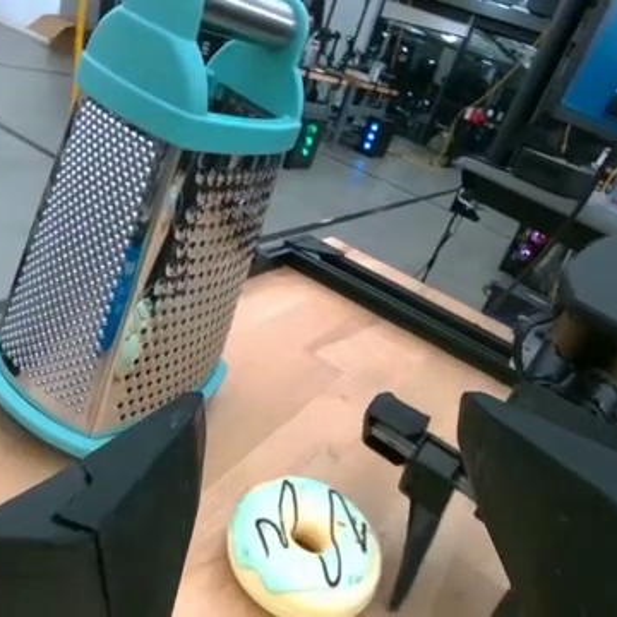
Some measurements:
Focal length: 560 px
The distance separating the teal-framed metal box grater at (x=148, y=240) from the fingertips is 17.3 centimetres.
